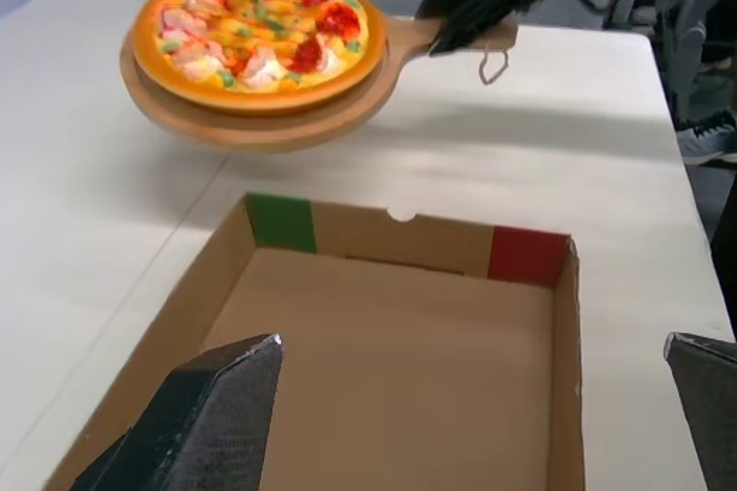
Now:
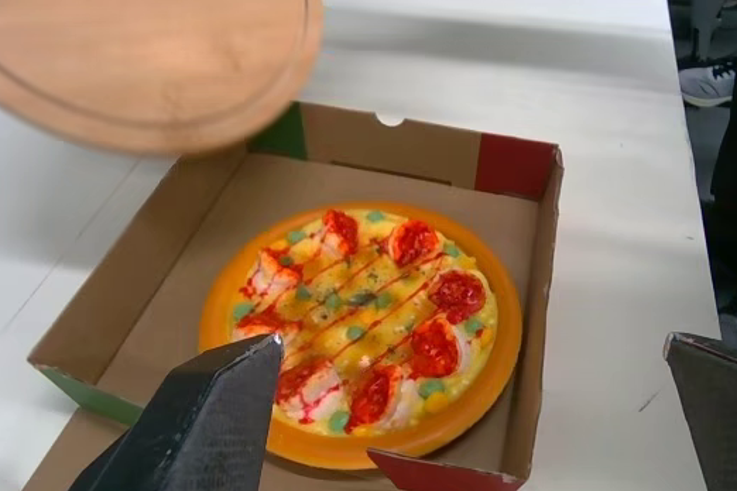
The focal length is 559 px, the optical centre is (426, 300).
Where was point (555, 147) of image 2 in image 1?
[568, 237]
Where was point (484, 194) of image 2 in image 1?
[497, 282]
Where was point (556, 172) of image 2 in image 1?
[572, 262]
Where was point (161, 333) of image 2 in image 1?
hidden
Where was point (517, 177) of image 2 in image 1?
[531, 265]
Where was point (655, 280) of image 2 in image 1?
hidden
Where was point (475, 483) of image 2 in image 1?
out of view
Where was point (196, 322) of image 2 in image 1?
hidden
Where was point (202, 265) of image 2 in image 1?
hidden
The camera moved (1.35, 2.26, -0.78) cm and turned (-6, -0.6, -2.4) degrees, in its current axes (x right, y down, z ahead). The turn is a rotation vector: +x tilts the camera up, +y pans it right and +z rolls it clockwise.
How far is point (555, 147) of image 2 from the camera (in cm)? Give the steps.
In image 1: (568, 237)
Lens distortion: small
Without the rotation = (568, 237) rotated by (6, 0.6, 2.4) degrees = (581, 183)
Disparity in y = 183 - 147 = 36 px
Pixels from centre = 183 - 300 = -117 px
Depth = (focal length * move down - pixels from centre * move ahead) / disparity = (559 * 2.26 - (-117) * (-0.78)) / 36 = (1263.34 - 91.26) / 36 = 1172.08 / 36 = 32.6 cm
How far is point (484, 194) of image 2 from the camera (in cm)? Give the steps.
In image 1: (497, 282)
Lens distortion: small
Without the rotation = (497, 282) rotated by (6, 0.6, 2.4) degrees = (506, 226)
Disparity in y = 226 - 194 = 32 px
Pixels from centre = 226 - 300 = -74 px
Depth = (focal length * move down - pixels from centre * move ahead) / disparity = (559 * 2.26 - (-74) * (-0.78)) / 32 = (1263.34 - 57.72) / 32 = 1205.62 / 32 = 37.7 cm
